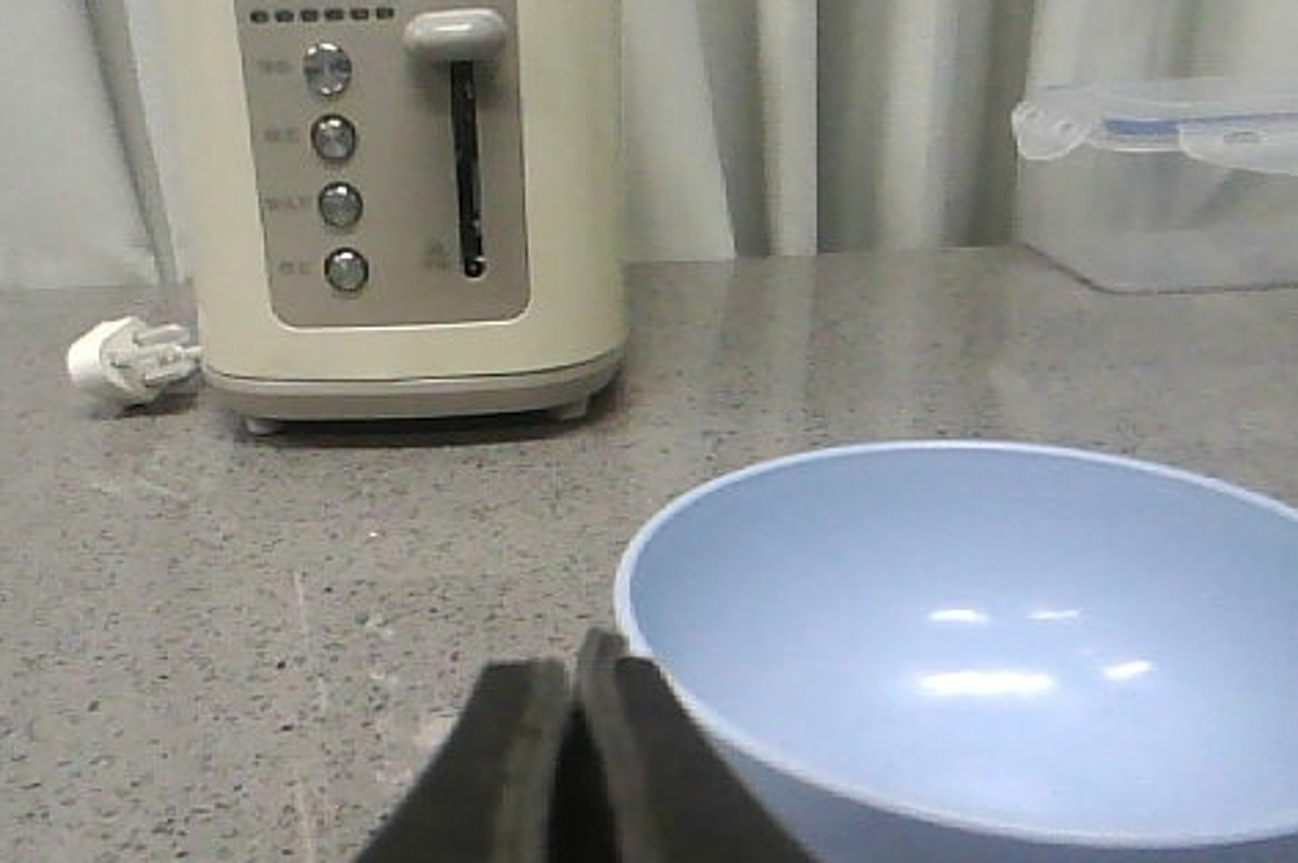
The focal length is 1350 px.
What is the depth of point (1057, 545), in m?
0.287
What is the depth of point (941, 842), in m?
0.182
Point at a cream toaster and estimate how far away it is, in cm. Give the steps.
Location: (389, 31)
Edges: (179, 148), (619, 134)
Span in pixels = √((619 - 179)² + (148 - 134)²) = 440 px
Real span ≈ 13.9 cm
Depth = focal length · real span / span in pixels = 1350 · 13.9 / 440 = 42.6 cm
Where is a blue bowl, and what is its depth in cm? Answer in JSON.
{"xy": [1098, 715], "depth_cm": 27.7}
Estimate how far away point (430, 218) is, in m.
0.423
